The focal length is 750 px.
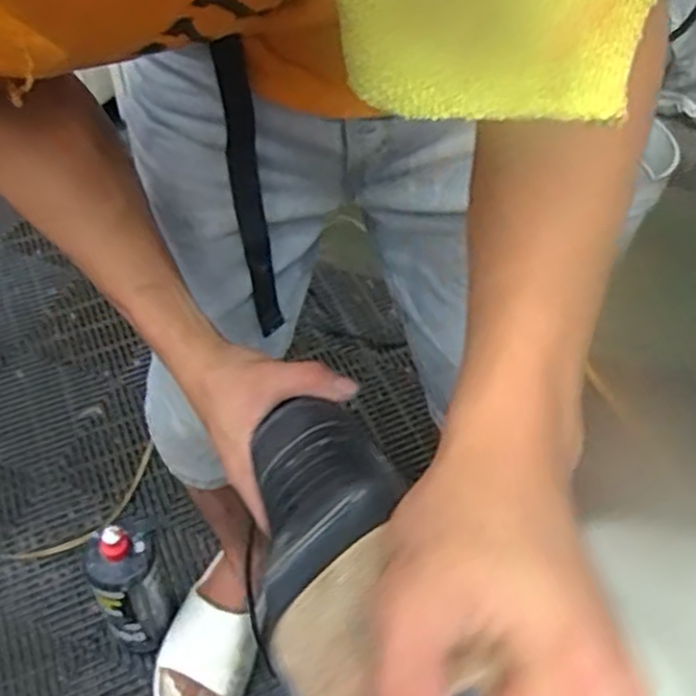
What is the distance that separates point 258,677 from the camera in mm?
1009

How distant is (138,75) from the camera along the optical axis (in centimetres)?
56.9

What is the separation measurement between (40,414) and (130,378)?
157mm

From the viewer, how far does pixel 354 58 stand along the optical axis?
19.5cm

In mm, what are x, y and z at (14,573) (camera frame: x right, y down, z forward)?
(-483, 326, 1100)

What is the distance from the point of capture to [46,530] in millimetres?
1149

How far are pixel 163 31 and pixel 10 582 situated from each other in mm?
997

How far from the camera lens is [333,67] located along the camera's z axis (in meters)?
0.521

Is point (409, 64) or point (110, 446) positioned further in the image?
point (110, 446)

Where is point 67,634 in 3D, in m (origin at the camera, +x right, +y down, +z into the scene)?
(-0.385, 0.392, 1.045)

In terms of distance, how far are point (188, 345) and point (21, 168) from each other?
0.149 meters

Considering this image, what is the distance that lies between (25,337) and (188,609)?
636 millimetres

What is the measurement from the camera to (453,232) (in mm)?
617

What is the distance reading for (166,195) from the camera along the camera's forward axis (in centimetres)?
59.8

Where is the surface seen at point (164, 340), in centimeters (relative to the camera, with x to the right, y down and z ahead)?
(-12.2, -0.5, 49.7)

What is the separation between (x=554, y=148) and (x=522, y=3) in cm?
10.2

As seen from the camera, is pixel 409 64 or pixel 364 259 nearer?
pixel 409 64

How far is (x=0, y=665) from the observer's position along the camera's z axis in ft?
3.360

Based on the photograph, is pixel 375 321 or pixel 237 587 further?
pixel 375 321

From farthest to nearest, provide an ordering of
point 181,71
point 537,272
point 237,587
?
point 237,587, point 181,71, point 537,272

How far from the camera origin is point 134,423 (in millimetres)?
1272

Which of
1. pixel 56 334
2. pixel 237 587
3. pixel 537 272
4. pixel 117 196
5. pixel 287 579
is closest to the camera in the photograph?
pixel 537 272

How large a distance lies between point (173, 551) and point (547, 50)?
1.059 metres
